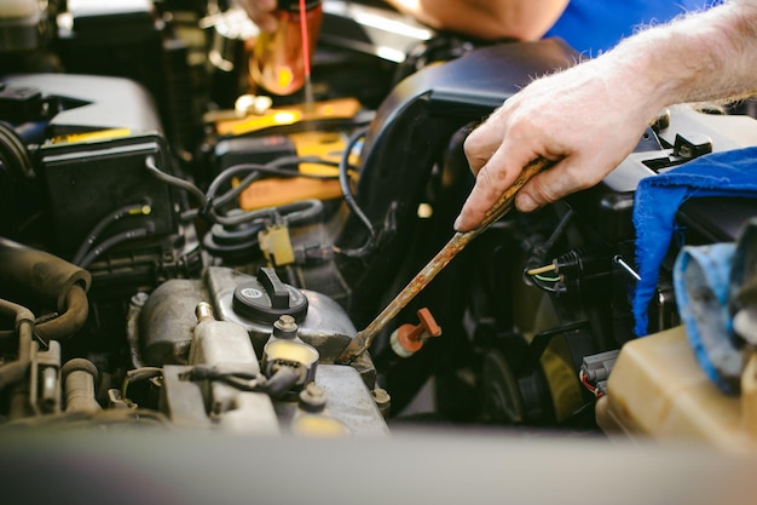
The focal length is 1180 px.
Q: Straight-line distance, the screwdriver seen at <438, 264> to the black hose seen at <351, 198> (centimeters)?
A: 21.6
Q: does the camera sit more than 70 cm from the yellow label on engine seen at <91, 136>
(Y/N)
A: Y
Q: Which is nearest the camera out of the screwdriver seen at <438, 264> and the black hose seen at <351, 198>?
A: screwdriver
